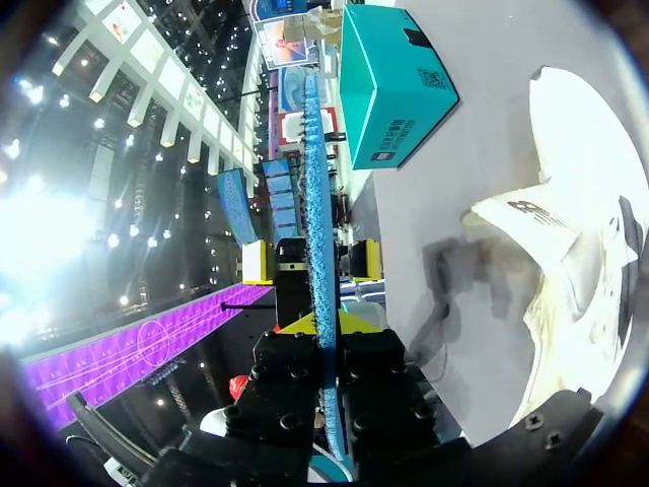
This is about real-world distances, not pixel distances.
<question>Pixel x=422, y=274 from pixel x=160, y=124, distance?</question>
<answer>709.4 centimetres</answer>
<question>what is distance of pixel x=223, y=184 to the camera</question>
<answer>684.3 centimetres</answer>
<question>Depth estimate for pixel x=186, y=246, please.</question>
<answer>575.5 centimetres</answer>
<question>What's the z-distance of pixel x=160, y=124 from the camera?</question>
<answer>419.7 centimetres</answer>
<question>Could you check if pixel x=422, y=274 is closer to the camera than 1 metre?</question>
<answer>Yes</answer>
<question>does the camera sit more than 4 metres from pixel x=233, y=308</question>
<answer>Yes</answer>
